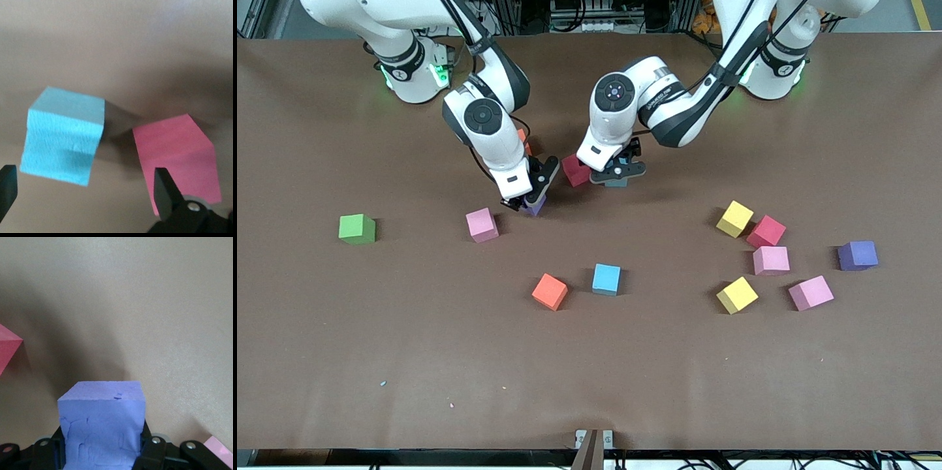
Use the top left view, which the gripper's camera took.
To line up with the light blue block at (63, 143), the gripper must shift left.
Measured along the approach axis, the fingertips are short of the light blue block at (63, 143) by 0.8 inches.
